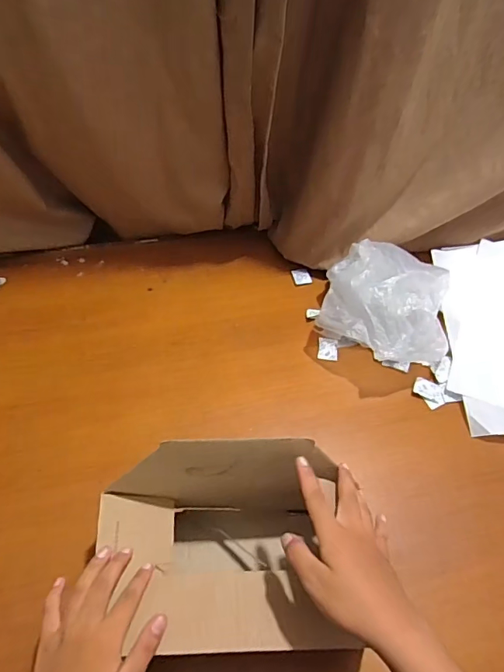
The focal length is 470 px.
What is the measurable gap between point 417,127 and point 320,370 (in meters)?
0.360

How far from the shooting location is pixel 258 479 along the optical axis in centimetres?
50.7

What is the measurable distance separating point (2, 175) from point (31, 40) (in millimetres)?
212

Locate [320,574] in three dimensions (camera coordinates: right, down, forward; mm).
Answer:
(55, 191, 379)

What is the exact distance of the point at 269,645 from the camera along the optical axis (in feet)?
1.360

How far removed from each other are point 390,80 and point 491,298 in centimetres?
57.5

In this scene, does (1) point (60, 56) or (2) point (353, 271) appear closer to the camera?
(1) point (60, 56)

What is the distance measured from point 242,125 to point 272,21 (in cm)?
14.0

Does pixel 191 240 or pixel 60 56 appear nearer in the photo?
pixel 60 56

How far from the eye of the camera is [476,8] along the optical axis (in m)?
0.552

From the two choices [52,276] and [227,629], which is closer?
[227,629]

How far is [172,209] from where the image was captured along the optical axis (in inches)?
30.14

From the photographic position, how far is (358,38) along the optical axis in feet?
1.750

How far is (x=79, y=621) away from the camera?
399 mm

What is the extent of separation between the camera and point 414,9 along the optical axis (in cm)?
50.9

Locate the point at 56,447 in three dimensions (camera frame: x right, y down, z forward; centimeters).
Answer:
(-25.5, 14.5, 61.7)

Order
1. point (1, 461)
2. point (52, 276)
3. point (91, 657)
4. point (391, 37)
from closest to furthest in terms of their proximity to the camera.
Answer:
point (91, 657) < point (391, 37) < point (1, 461) < point (52, 276)

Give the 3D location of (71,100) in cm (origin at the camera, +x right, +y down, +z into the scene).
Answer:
(-22.6, -29.4, 59.3)

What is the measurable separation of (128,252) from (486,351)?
754 mm

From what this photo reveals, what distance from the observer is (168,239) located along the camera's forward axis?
85.0 centimetres

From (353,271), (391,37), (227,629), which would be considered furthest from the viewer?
(353,271)

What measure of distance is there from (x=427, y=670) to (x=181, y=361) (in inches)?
18.53

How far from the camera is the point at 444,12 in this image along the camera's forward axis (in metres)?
0.538
